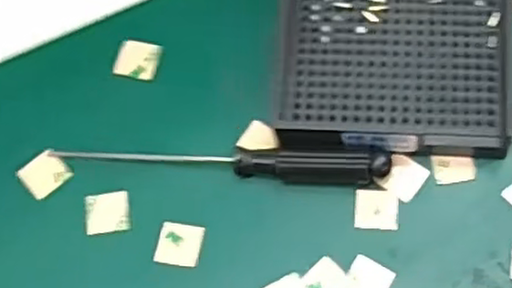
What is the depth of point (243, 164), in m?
0.26
